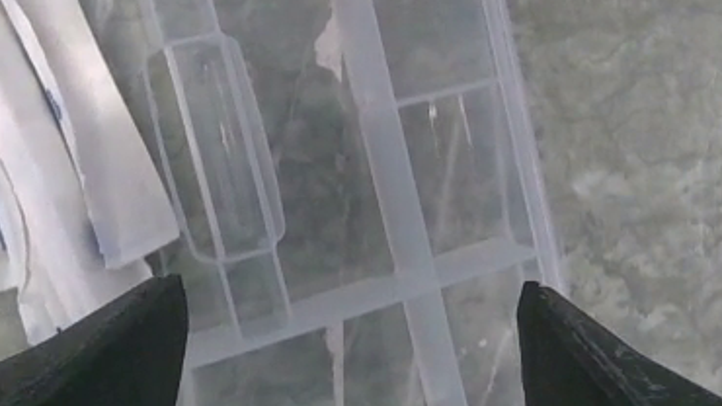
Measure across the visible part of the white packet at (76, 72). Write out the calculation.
Actual span ≈ 1.5 cm
Opposite edges: (42, 87), (104, 60)
Span in pixels = √((104 − 42)² + (87 − 60)²) = 68 px
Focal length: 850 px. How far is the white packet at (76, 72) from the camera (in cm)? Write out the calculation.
Distance = focal length × actual span / span in pixels = 850 × 1.5 / 68 = 18.8 cm
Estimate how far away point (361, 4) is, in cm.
22.3
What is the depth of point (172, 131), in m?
0.207
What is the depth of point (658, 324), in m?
0.260
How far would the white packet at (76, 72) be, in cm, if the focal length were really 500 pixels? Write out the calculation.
Distance = focal length × actual span / span in pixels = 500 × 1.5 / 68 = 11.0 cm
